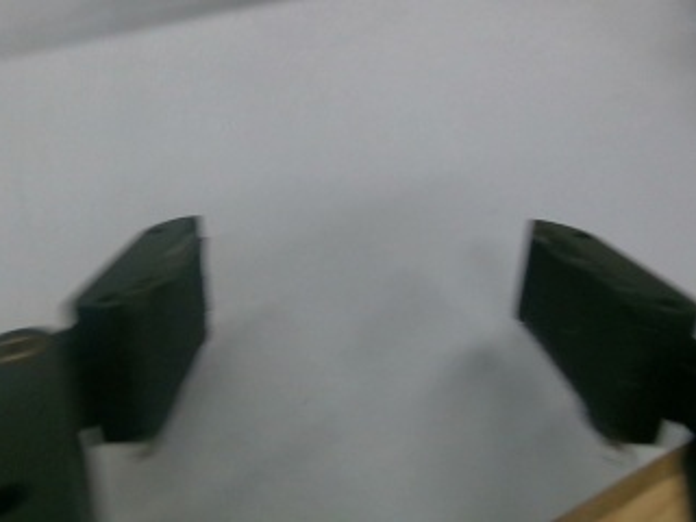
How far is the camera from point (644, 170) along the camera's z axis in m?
0.155

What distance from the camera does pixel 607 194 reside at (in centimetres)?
14.8

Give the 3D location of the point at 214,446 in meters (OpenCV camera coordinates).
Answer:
(-0.030, 0.041, 0.103)

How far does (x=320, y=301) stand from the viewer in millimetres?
124

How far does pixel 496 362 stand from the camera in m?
0.117

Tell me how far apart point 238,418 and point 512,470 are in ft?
0.201

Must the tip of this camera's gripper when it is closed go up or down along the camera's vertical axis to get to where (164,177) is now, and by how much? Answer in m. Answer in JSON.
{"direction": "up", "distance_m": 0.028}

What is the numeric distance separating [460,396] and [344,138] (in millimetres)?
91

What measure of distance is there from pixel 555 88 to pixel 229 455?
0.166 m

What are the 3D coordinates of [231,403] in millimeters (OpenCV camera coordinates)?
(-27, 33, 108)

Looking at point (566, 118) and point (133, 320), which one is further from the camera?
point (566, 118)

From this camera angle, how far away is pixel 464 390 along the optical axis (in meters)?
0.112

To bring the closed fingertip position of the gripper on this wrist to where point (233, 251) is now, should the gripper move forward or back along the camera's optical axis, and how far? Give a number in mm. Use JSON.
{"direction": "forward", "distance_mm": 20}

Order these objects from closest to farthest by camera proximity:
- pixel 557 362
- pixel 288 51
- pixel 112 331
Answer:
pixel 112 331, pixel 557 362, pixel 288 51

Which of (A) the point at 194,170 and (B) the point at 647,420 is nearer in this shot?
(B) the point at 647,420

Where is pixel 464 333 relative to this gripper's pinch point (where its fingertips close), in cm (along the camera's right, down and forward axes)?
(2.3, 1.6, 0.9)

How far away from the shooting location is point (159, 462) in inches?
3.96

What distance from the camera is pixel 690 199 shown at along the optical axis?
148 millimetres

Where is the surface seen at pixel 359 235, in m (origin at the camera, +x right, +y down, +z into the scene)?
(0.003, -0.007, 0.136)

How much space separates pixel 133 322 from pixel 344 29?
0.168 meters

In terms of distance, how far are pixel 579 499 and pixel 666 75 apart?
0.542 feet

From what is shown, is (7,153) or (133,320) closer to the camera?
(133,320)

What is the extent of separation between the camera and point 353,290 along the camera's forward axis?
0.126m

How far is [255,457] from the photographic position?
0.102m

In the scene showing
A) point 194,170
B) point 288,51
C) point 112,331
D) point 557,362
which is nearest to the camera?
point 112,331

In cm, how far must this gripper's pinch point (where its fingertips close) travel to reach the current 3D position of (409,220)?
3.3
